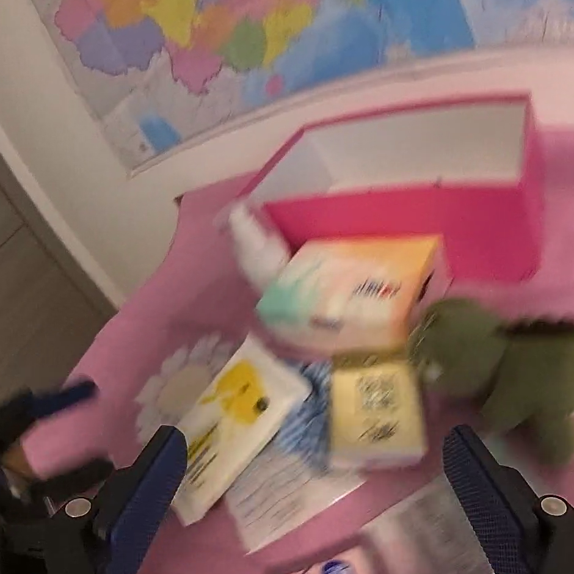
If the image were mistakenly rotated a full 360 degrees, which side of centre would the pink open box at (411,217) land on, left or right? right
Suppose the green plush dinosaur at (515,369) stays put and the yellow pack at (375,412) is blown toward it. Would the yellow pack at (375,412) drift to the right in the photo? yes
